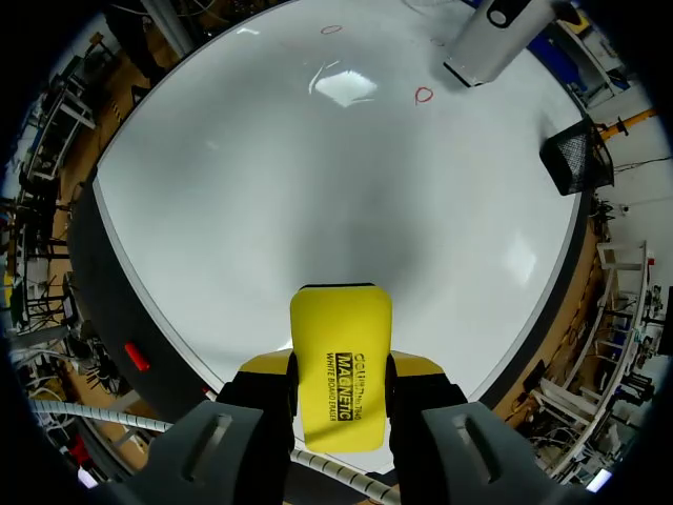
| the yellow eraser at column 339, row 380 observed depth (m) | 0.092 |
| depth diff pixel column 291, row 246 - pixel column 301, row 358 (m) | 0.073 |
| measured depth of pixel column 321, row 93 (m) | 0.171 |
